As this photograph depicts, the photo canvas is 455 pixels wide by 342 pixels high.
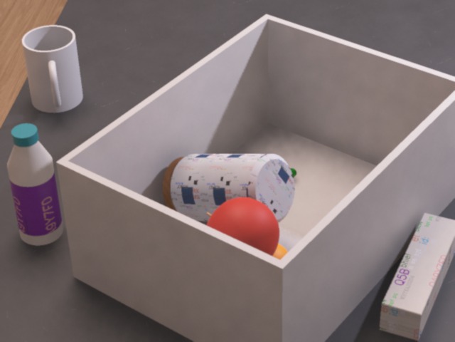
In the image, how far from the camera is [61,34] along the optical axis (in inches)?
61.19

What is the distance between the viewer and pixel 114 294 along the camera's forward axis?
123.6 centimetres

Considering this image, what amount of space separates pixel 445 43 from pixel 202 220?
1.933ft

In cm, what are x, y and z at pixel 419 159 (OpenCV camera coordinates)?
(21.9, -1.3, 121.9)

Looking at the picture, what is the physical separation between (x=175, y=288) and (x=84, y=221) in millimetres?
133

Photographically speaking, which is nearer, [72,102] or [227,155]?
[227,155]

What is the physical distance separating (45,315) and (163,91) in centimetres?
29.7

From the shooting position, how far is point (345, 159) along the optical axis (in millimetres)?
1439

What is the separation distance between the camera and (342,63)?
1371mm

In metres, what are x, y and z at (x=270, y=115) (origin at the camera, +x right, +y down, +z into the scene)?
(0.060, -0.077, 1.501)

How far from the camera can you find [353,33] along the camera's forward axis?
1.71 m

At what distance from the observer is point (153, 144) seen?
4.247ft

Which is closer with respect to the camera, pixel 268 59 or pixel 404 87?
pixel 404 87

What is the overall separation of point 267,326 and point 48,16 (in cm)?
251.3

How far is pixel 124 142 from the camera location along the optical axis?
1245 mm

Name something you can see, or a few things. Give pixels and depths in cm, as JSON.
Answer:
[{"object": "bottle", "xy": [33, 188], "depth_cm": 126.6}, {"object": "jar", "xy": [227, 180], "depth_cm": 123.8}]

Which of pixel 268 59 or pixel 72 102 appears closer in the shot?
pixel 268 59

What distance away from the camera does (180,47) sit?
5.550 ft
